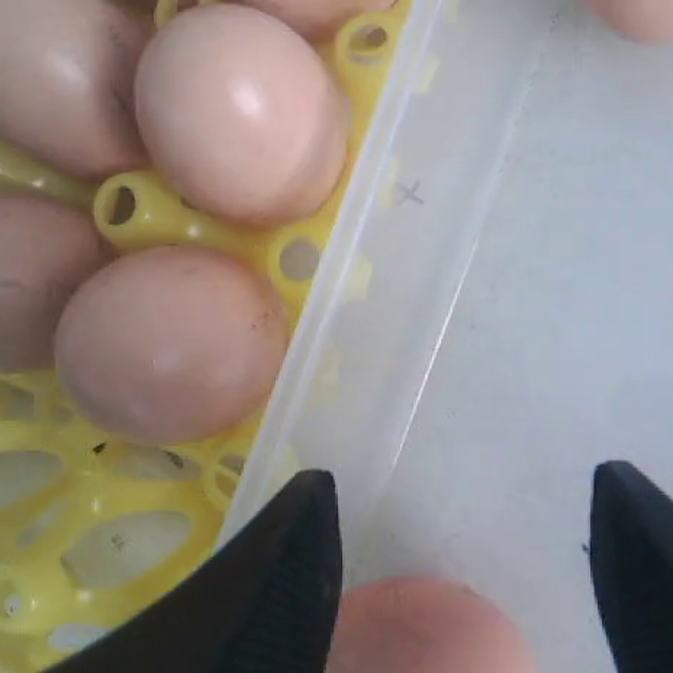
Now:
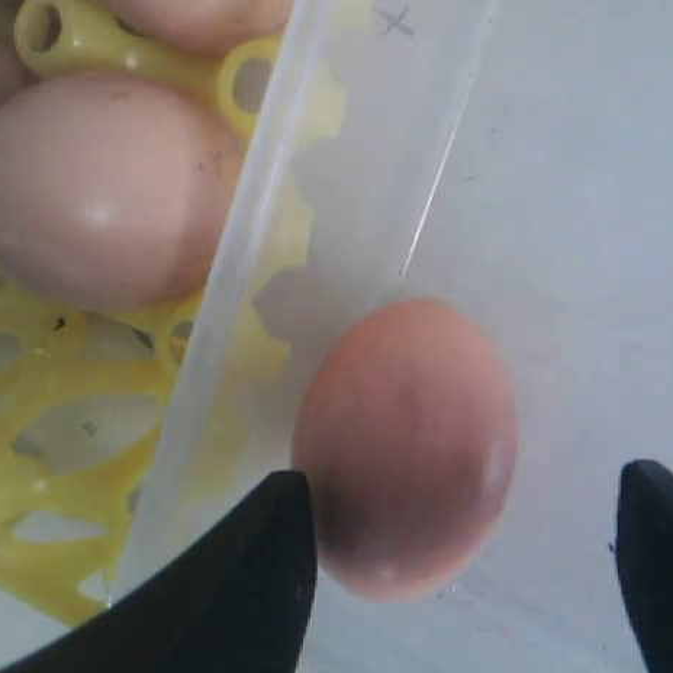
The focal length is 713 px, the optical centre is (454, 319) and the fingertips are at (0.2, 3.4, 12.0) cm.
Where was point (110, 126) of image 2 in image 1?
[182, 296]
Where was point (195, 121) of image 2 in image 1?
[248, 288]
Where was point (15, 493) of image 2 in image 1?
[61, 604]
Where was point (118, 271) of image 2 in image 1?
[179, 412]
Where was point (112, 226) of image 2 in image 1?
[179, 376]
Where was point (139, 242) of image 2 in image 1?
[201, 387]
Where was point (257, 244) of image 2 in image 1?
[304, 388]
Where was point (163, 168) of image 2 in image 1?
[223, 329]
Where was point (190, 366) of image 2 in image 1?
[244, 488]
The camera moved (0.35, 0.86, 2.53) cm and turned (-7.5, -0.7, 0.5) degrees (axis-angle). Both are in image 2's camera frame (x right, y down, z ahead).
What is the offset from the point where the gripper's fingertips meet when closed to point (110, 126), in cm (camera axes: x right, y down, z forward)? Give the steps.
In image 1: (182, 296)
Lens distortion: small
With the camera's turn undone = (182, 296) rotated by (7.5, 0.7, -0.5) degrees = (188, 204)
Disparity in x = 188 - 110 = 78 px
Pixels from centre = 188 - 454 = -266 px
Depth = (focal length * move right - pixels from centre * move ahead) / disparity = (713 * 0.35 - (-266) * 2.53) / 78 = (249.55 - (-672.98)) / 78 = 922.53 / 78 = 11.8 cm
Right of the camera = (x - centre x) * depth / focal length = (110 - 454) * 11.8 / 713 = -5.7 cm
Down from the camera = (y - centre y) * depth / focal length = (126 - 319) * 11.8 / 713 = -3.2 cm
Offset = (right, down, depth) - fingertips = (-5.7, -3.2, 11.8) - (0.2, 3.4, 12.0) = (-5.9, -6.6, -0.2) cm
Between the fingers? no
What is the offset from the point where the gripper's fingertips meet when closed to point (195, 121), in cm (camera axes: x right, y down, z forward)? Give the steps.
In image 1: (248, 288)
Lens distortion: small
With the camera's turn undone = (248, 288) rotated by (7.5, 0.7, -0.5) degrees = (254, 195)
Disparity in y = 195 - 121 = 74 px
Pixels from centre = 195 - 319 = -124 px
Depth = (focal length * move down - pixels from centre * move ahead) / disparity = (713 * 0.86 - (-124) * 2.53) / 74 = (613.18 - (-313.72)) / 74 = 926.9 / 74 = 12.5 cm
Right of the camera = (x - centre x) * depth / focal length = (195 - 454) * 12.5 / 713 = -4.5 cm
Down from the camera = (y - centre y) * depth / focal length = (121 - 319) * 12.5 / 713 = -3.5 cm
Offset = (right, down, depth) - fingertips = (-4.5, -3.5, 12.5) - (0.2, 3.4, 12.0) = (-4.7, -6.9, 0.5) cm
Between the fingers? no
